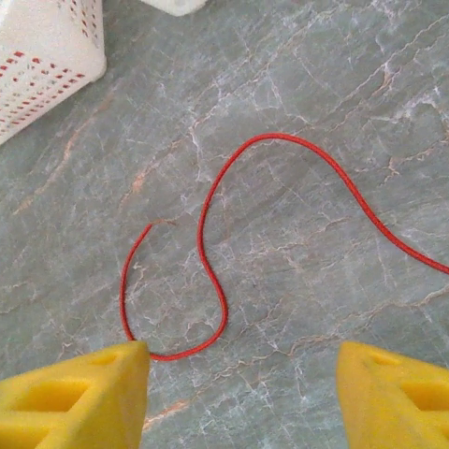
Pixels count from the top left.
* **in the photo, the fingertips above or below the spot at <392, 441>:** Above.
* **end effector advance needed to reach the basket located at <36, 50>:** 9.6 inches.
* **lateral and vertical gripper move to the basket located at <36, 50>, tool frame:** 6.4 inches to the left and 2.7 inches up.
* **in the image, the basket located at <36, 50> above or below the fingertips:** Above.
